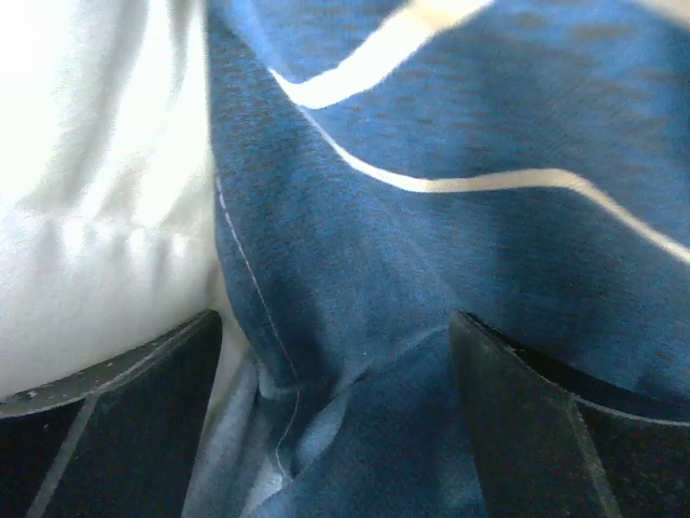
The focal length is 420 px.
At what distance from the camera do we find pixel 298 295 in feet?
0.49

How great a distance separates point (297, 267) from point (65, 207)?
7.2cm

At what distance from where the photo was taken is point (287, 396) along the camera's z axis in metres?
0.17

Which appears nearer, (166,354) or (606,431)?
(606,431)

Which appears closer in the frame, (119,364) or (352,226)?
(119,364)

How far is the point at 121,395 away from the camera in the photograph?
81 millimetres

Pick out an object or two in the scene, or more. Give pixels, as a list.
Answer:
- pillowcase (453, 140)
- pillow (97, 194)

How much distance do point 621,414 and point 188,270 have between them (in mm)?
127

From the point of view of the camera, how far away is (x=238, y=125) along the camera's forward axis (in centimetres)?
13.8

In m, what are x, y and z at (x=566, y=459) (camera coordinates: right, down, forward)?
(0.039, 0.034, 0.073)

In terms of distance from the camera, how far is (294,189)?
14.2 cm

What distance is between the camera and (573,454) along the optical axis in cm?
7.1

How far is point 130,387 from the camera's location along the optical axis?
85 millimetres

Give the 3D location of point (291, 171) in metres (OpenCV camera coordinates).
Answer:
(-0.018, -0.030, 0.141)

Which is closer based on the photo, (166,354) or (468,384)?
(166,354)

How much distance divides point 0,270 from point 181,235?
4.9cm

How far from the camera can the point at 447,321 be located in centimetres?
14.4

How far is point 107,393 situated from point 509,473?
0.09m
